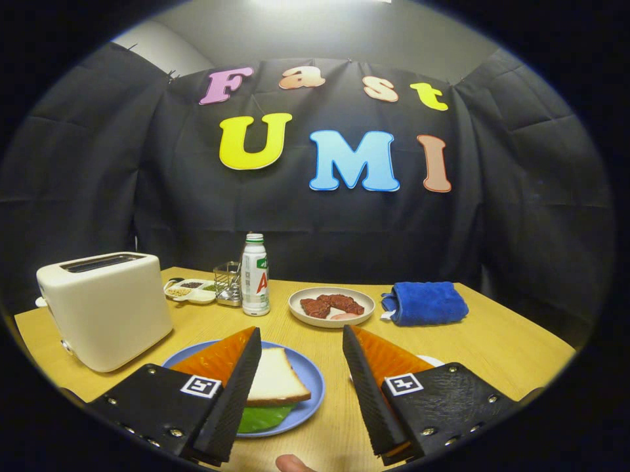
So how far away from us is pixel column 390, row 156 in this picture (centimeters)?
Pixel column 390, row 156 sits about 77.1 cm away.
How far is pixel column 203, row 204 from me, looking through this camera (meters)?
It's about 0.754 m away.
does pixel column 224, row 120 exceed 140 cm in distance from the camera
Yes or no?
no
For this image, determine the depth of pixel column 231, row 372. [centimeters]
Around 7.5 cm.
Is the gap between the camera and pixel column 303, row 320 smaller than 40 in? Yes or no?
yes
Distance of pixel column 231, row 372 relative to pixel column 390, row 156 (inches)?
About 35.5 in.
